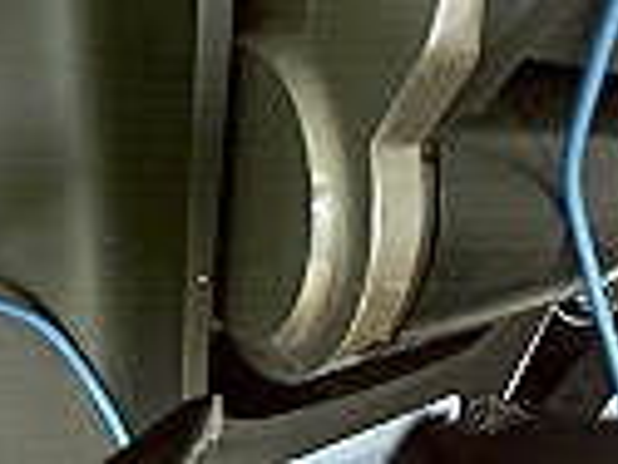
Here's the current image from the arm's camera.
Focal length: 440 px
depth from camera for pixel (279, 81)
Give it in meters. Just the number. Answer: 0.121
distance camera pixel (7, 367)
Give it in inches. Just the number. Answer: 5.9
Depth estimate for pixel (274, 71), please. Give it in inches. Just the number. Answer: 4.8
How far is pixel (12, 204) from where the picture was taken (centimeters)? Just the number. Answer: 14.0
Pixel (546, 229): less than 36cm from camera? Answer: Yes.
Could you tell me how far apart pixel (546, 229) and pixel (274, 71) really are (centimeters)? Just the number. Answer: 9.9
